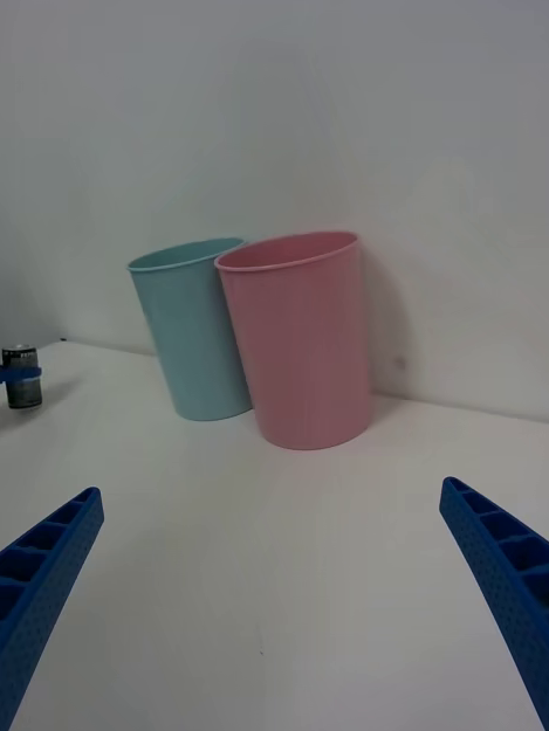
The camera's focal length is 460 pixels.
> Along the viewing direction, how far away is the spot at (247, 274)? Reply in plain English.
In camera coordinates, the spot at (247, 274) has a depth of 17.9 inches.
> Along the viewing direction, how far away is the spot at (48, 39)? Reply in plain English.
In camera coordinates, the spot at (48, 39) has a depth of 27.7 inches.
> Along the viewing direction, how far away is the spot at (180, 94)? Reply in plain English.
In camera coordinates, the spot at (180, 94) has a depth of 23.9 inches.
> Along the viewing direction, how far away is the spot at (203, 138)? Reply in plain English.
In camera coordinates, the spot at (203, 138) has a depth of 24.3 inches.
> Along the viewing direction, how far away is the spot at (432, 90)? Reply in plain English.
In camera coordinates, the spot at (432, 90) has a depth of 17.2 inches.
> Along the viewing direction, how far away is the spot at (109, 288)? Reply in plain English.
In camera coordinates, the spot at (109, 288) has a depth of 35.6 inches.
